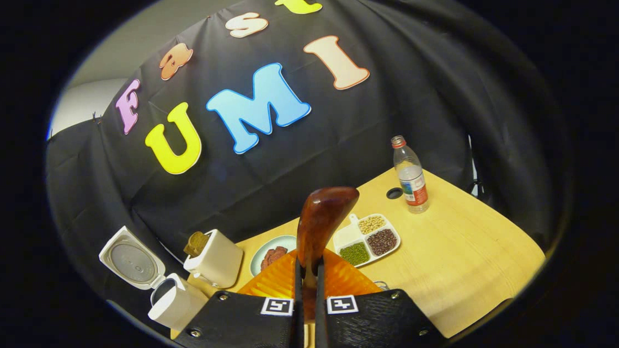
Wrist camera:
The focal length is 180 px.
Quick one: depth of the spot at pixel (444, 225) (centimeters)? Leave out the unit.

29.3

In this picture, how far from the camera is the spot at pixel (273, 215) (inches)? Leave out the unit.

29.8

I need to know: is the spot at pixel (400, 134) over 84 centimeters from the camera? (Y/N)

N

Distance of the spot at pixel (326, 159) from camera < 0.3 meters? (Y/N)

N

